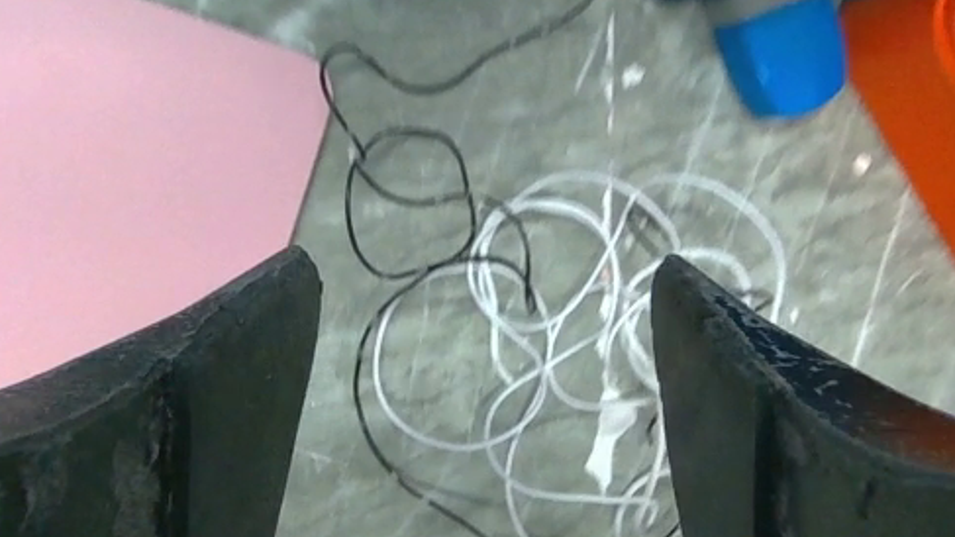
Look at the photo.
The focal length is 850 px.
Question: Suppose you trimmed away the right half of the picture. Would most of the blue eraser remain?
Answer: No.

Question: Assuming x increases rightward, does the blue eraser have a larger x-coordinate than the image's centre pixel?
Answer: Yes.

